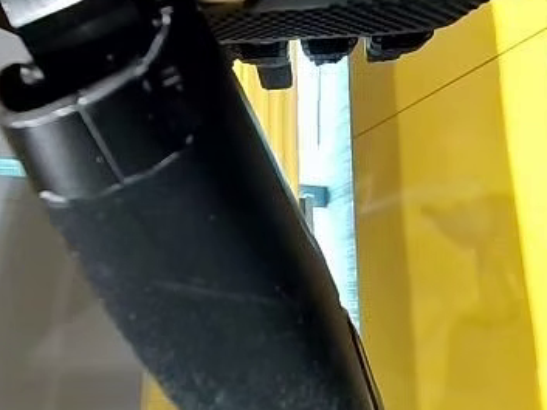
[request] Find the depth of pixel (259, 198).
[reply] About 6.4 centimeters from the camera.
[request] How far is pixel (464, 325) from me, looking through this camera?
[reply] About 63.7 centimeters.
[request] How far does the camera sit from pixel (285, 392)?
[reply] 7.5 centimeters, roughly.
